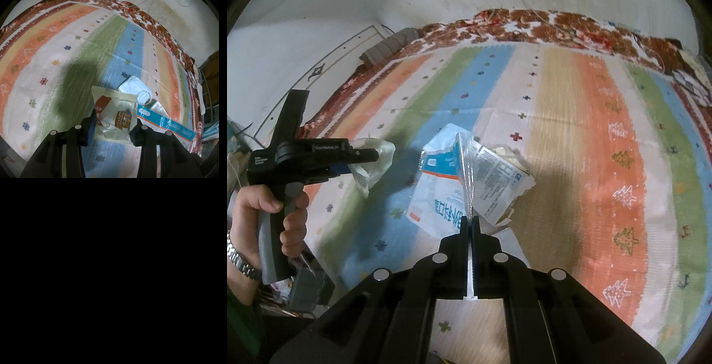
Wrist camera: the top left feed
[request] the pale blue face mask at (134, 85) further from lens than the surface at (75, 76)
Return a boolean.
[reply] True
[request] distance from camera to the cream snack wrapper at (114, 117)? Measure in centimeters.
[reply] 9.5 centimeters from the camera.
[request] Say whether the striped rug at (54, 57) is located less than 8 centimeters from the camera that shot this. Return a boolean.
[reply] False
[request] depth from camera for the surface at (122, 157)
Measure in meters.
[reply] About 0.162 meters from the camera.
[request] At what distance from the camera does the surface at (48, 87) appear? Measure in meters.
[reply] Approximately 0.157 meters.
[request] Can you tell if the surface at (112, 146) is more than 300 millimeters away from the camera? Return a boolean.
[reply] False
